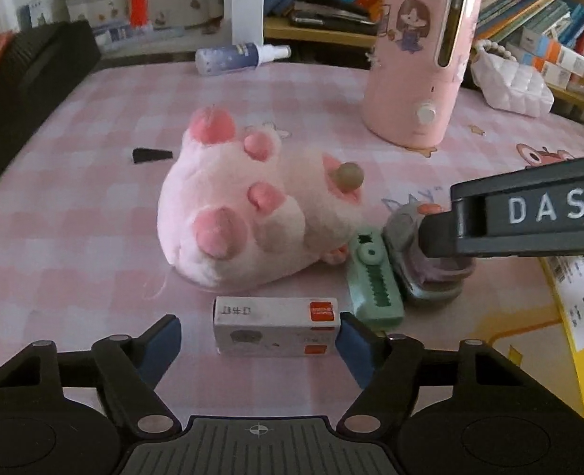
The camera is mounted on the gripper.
**Question:** Please tell me the depth of the spot at pixel (425, 321) as seen from the camera. Measure in m.
**Answer:** 0.190 m.

**Question:** I want the one farther from the camera, the grey-purple toy at (425, 259) or the pink humidifier at (425, 56).
**Answer:** The pink humidifier.

**Question:** depth from camera for the spot at pixel (528, 65)
Measure in m.
**Answer:** 0.421 m.

**Question:** So which is further, the pink plush paw at (254, 216) or the spot at pixel (432, 133)?
**Answer:** The spot at pixel (432, 133).

**Question:** Estimate the real-world distance between the spot at pixel (528, 65) and the spot at pixel (425, 321). Measure in m.
**Answer:** 0.498 m.

**Question:** Give me the depth of the small white box at (276, 325). Measure in m.
**Answer:** 0.148 m.

**Question:** The spot at pixel (148, 32) vs the black case at (18, 98): is the first one farther from the camera? True or false?
**Answer:** True.

**Question:** How far do you reckon the grey-purple toy at (425, 259) is from the black case at (18, 98) in m?
**Answer:** 0.395 m.

